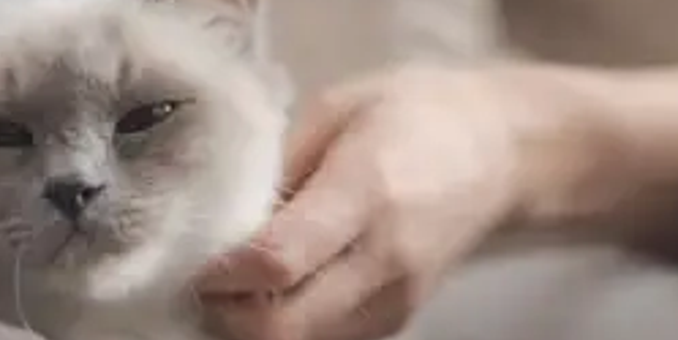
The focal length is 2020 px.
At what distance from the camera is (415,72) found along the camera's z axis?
0.96 metres

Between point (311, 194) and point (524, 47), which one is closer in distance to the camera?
point (311, 194)

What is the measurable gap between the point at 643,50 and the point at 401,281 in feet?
1.15

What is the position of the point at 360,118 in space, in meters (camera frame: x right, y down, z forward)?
(0.01, -0.02, 0.91)

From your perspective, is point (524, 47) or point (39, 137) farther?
point (524, 47)

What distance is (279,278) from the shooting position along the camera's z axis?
80cm

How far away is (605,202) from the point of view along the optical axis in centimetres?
104

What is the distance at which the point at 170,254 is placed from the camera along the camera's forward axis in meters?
0.80

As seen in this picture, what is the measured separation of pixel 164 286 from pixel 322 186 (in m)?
0.09

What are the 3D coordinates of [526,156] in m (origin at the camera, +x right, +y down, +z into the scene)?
(0.09, -0.01, 0.99)

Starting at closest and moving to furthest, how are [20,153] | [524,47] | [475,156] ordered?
[20,153], [475,156], [524,47]

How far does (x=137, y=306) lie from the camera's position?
0.81m

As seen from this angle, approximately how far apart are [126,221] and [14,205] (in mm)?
44

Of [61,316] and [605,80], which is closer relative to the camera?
[61,316]

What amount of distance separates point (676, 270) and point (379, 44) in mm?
199

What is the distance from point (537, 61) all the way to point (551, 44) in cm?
2

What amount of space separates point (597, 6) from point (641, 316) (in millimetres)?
267

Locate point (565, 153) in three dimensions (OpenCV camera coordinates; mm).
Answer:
(113, -8, 1003)

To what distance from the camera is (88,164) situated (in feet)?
2.57

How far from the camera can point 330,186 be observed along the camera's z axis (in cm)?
86

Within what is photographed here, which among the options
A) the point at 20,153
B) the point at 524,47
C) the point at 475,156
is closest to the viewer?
the point at 20,153

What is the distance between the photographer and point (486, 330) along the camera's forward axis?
39.7 inches

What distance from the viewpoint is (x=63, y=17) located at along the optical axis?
86 cm
